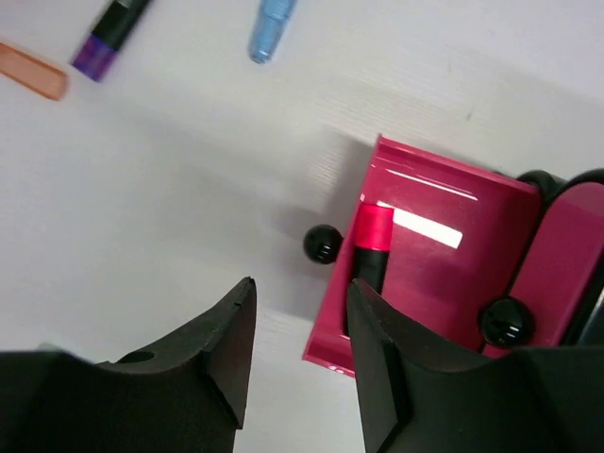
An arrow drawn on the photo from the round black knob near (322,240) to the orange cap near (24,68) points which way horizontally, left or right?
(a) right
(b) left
b
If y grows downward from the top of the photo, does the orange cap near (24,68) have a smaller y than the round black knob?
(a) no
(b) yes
b
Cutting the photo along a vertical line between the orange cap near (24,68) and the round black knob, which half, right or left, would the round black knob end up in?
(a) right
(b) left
a
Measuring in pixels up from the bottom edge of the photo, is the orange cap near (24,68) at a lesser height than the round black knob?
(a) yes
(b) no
b
